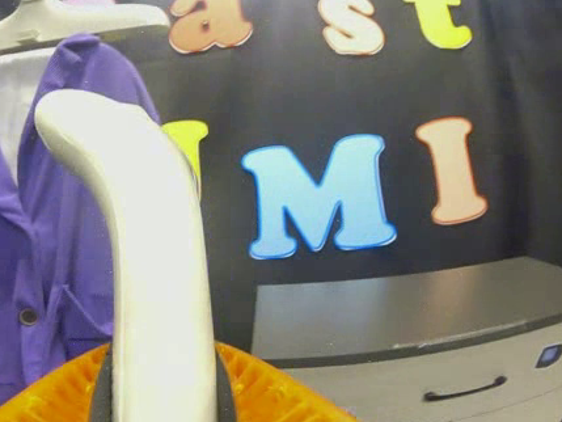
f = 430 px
Question: Estimate the true distance between the purple jacket near (x=3, y=250) and the grey desk near (x=436, y=313). In cm, please.
Answer: 56.6 centimeters

Question: Give me the depth of the spot at pixel (x=385, y=3). In cm, please.
Answer: 108.3 centimeters

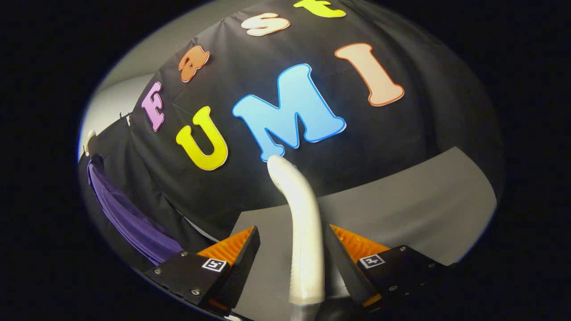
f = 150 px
Question: Estimate the true distance between the spot at pixel (x=355, y=89) and the spot at pixel (x=200, y=188). In cm, please.
Answer: 94.6 centimeters

Question: Give me the depth of the spot at pixel (x=232, y=109). In cm, please.
Answer: 52.5 centimeters

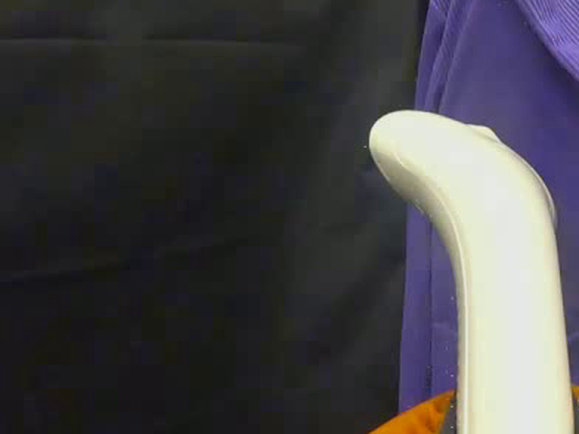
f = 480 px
Question: Estimate the true distance between the black cloth wall near (x=112, y=120) and the steamer near (x=505, y=343). In cm, please.
Answer: 64.9 centimeters

Question: Give me the depth of the black cloth wall near (x=112, y=120). In cm, please.
Answer: 64.7 centimeters

